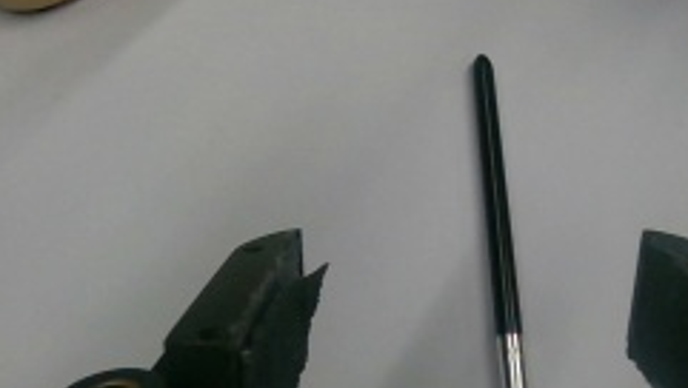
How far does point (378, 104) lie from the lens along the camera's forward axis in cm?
21.5

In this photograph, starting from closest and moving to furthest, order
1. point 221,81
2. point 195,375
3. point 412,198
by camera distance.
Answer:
point 195,375, point 412,198, point 221,81

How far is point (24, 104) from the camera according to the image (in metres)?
0.222

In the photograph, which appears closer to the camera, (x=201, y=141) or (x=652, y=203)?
(x=652, y=203)

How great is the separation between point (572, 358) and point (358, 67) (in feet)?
0.401

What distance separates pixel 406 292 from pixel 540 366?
0.044 metres

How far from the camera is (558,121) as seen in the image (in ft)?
0.680

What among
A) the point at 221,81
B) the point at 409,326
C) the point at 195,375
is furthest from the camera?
the point at 221,81

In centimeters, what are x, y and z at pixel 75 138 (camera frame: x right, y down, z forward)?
(-8.6, -1.8, 21.4)

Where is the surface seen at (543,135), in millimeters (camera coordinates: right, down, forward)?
(68, -20, 204)

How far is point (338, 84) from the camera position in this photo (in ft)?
0.721

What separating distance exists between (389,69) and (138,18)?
94 mm

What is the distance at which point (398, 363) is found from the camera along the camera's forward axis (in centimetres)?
16.9

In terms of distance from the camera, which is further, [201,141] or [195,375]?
[201,141]

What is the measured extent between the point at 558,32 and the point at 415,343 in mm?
131

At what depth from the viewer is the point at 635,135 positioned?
0.203 meters

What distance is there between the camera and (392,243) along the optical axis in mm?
188

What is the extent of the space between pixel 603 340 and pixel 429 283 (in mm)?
53

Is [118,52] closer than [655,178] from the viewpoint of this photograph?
No

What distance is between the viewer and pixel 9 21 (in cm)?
24.2

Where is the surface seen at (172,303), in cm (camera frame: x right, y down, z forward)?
(-4.8, 3.2, 18.3)

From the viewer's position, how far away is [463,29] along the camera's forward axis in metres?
0.230
